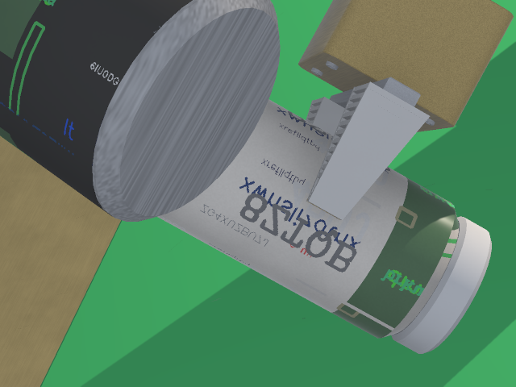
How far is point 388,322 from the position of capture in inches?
23.16

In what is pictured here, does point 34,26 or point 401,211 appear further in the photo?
point 401,211

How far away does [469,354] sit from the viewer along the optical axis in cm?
69.6

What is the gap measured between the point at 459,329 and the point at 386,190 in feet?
0.483

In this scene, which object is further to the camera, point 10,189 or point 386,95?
point 10,189

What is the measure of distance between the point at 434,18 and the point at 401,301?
10.9 cm

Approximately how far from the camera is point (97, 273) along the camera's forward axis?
78.9 cm

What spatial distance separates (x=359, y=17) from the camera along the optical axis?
1.873ft

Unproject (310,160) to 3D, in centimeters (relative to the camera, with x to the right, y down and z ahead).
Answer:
(2.0, -1.2, 57.7)

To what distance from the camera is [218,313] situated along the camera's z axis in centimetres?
75.0

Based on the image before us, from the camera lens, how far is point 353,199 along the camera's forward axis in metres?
0.565

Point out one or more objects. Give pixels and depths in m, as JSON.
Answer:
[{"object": "jar", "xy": [351, 260], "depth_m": 0.577}]

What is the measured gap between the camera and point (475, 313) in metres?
0.713

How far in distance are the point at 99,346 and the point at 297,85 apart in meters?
0.207

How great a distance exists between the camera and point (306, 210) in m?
0.573

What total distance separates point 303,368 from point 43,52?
387mm

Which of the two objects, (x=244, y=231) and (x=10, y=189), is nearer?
(x=244, y=231)

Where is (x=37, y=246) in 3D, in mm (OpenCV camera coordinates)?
(-309, 74, 2112)
